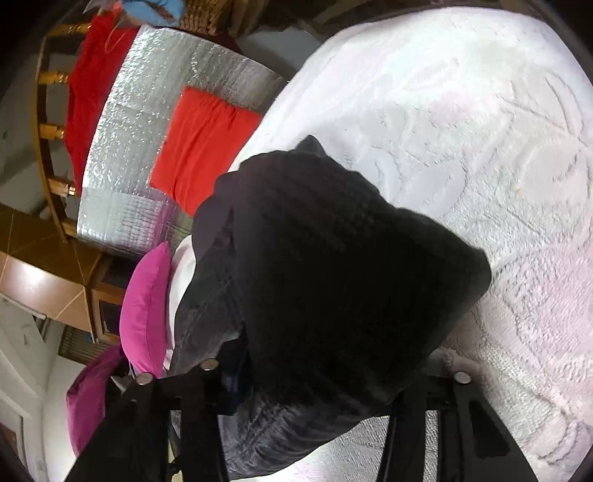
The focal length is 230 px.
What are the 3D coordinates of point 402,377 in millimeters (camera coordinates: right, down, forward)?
(36, 41, 67)

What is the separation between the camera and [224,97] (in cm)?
65.6

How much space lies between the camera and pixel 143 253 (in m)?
0.929

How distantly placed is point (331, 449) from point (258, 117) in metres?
0.737

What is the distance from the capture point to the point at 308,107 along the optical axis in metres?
0.277

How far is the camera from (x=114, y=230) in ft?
2.595

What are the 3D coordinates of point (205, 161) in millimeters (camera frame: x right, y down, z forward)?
(-288, -308, 613)

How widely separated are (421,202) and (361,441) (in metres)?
0.142

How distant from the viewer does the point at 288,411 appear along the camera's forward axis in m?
0.070

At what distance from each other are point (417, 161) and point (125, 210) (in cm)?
107.4

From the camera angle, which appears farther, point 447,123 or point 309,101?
point 309,101

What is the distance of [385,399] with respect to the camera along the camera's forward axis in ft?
0.209

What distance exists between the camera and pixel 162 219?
2.895 feet

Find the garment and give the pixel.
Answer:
(326, 267)

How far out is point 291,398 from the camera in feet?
0.237

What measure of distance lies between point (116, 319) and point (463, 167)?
1.299 m

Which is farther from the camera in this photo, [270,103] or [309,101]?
[270,103]

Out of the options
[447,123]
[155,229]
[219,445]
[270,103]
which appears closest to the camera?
[219,445]
